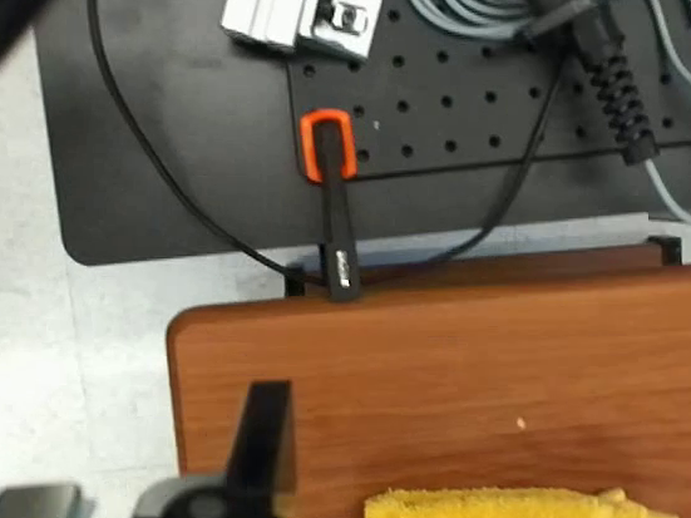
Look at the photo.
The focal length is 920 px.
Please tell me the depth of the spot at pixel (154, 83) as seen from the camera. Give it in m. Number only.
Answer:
0.527
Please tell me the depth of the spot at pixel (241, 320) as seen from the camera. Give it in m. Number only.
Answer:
0.508
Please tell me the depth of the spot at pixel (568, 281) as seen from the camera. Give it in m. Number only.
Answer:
0.511
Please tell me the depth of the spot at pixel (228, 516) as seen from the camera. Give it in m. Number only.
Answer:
0.114
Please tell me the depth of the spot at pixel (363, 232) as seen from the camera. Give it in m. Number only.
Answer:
0.533
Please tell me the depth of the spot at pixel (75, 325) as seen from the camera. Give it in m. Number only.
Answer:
1.301
